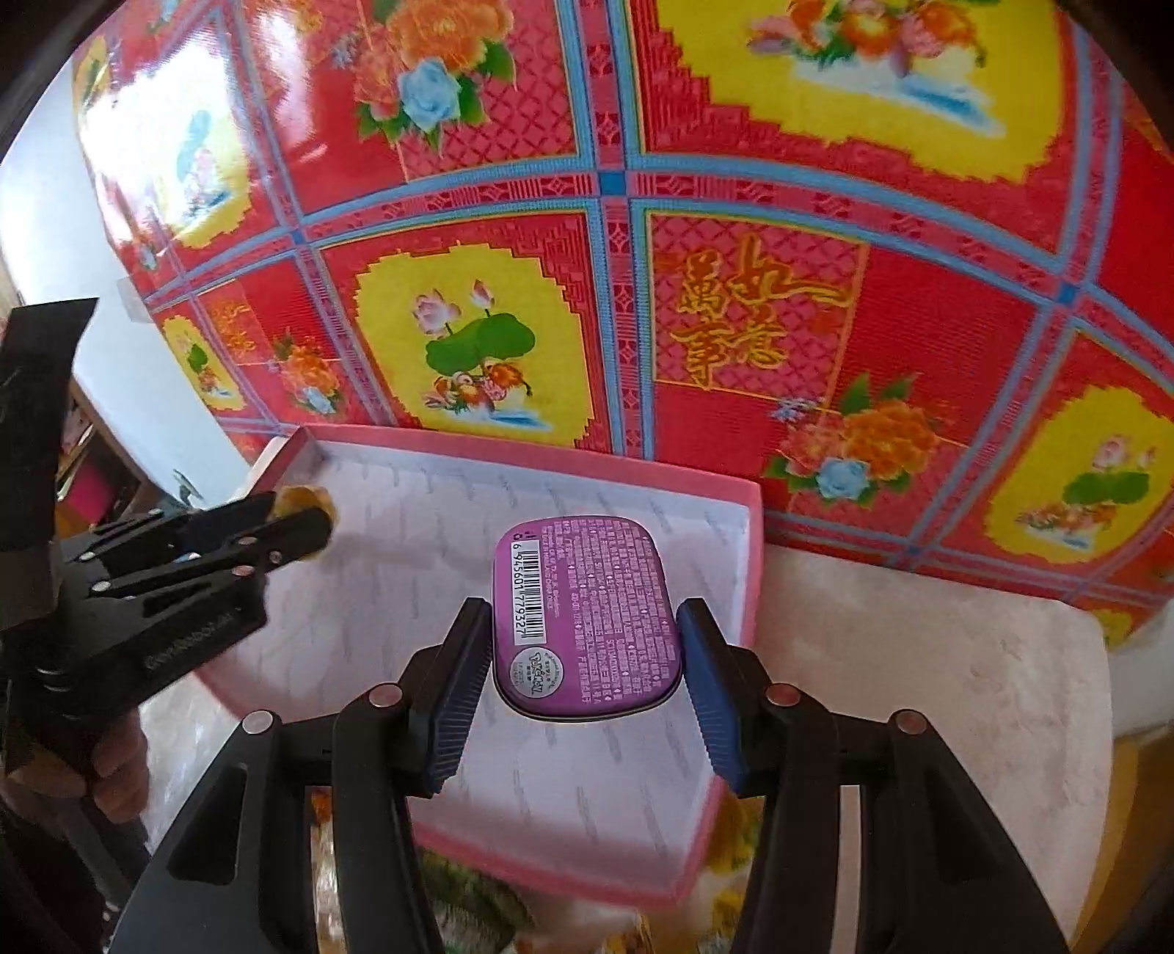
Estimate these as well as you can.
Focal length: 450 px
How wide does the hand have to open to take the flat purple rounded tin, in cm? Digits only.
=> 4.5
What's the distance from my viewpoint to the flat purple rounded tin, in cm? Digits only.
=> 11.0
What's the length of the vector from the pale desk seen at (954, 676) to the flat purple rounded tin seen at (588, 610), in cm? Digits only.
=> 18.1
